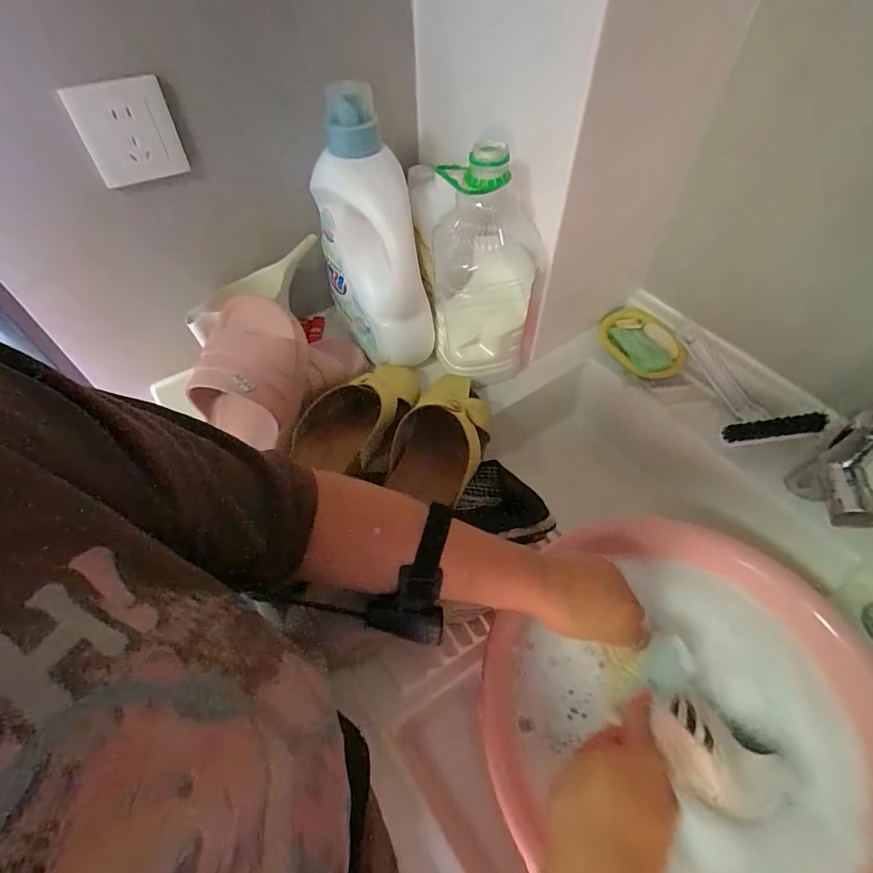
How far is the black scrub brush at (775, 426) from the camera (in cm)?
58.3
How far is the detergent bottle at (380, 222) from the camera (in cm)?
57.3
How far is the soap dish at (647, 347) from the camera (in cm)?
68.0
